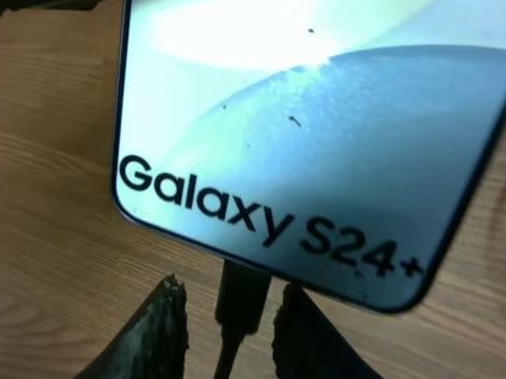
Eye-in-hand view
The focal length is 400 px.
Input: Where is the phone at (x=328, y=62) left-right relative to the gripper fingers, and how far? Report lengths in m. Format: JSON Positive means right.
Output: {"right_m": 0.015}
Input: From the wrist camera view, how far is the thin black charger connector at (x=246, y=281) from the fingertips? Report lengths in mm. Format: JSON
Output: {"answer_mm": 5}
